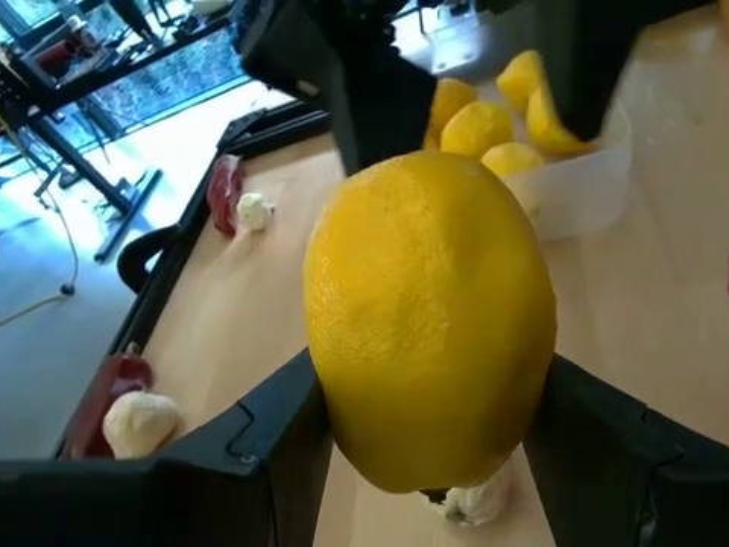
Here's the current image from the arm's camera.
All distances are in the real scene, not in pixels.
distance from the spot at x=599, y=477 to the spot at x=40, y=151 - 14.4 ft
distance from the spot at x=582, y=494 to the spot at x=105, y=442 - 1.2 ft
distance from the spot at x=70, y=290 to the spot at x=193, y=93 - 5.5 ft
the spot at x=178, y=114 observed depth - 12.1 ft
nearer of the spot at x=193, y=93 and the spot at x=70, y=290 - the spot at x=70, y=290
